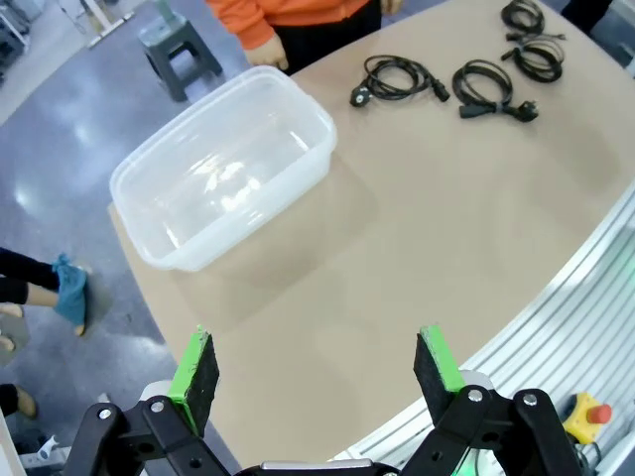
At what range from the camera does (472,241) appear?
0.521 metres

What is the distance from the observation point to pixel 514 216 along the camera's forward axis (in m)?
0.524

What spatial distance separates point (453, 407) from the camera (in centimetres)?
8.9

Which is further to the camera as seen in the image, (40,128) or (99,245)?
(40,128)

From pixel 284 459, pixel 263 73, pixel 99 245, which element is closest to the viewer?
pixel 284 459

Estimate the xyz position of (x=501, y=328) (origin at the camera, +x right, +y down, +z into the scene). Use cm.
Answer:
(27.4, 12.5, 47.4)

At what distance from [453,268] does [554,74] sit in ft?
1.660

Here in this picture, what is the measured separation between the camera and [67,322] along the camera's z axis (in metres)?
1.555

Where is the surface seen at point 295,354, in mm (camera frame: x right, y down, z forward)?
(-31, 159, 504)

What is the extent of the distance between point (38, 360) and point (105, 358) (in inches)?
21.71

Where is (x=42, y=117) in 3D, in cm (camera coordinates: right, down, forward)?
(-216.4, -100.2, 212.3)

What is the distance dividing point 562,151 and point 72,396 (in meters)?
2.142

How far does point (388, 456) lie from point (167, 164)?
0.631 metres

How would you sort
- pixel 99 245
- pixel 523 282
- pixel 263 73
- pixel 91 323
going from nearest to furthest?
pixel 523 282 < pixel 263 73 < pixel 91 323 < pixel 99 245

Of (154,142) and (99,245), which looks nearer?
(154,142)

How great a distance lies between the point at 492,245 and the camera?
515 millimetres

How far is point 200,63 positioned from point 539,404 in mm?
2261

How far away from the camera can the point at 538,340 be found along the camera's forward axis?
58.5 cm

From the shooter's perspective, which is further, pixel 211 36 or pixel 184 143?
pixel 211 36

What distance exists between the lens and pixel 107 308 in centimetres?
154.7

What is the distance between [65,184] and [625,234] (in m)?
2.609

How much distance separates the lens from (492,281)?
0.497 meters

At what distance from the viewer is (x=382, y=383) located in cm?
47.5
